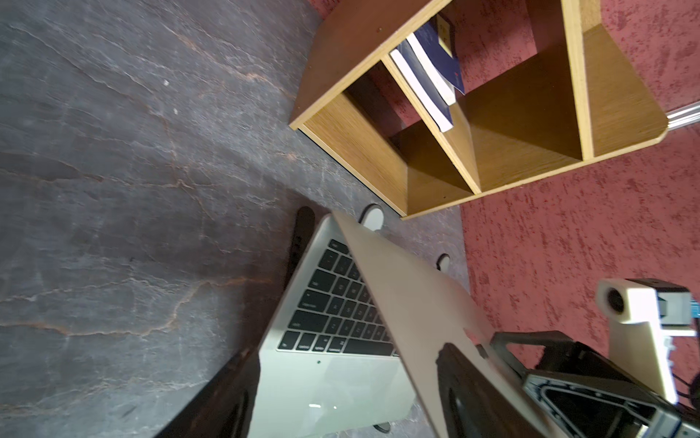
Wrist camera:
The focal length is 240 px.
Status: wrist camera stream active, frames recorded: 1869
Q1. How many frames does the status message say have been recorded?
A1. 1869 frames

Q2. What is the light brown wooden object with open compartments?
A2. It is a small wooden shelf unit.

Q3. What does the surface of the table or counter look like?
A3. It is a dark grey, marble-like surface with thin brownish veins.

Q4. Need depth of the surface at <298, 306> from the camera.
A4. 212 mm.

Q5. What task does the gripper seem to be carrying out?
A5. It seems to be moving the lid of a laptop to open or close it.

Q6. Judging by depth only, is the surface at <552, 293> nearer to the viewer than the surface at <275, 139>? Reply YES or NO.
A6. NO.

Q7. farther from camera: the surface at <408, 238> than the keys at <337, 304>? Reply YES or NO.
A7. YES.

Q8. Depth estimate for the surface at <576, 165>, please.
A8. 369 mm.

